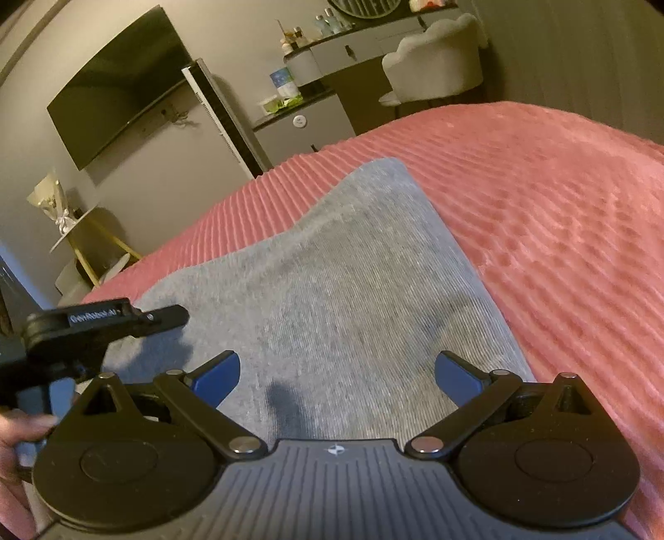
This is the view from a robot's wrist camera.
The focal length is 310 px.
Could you work out the distance between the wall television at 116,96 and the small side table at 84,262? Use m. Answer: 1.096 m
Can you tell how far the small side table at 84,262 is from the camera? Use m. Answer: 1.558 m
camera distance: the bed cover at 560,208 less than the wall television at 116,96? True or false? Answer: true
From this vantage point, how far off is the spot at pixel 589,314? Use m. Answer: 0.111 m
Which has more distance from the camera: the spot at pixel 319,529 or the spot at pixel 189,219? Answer: the spot at pixel 189,219
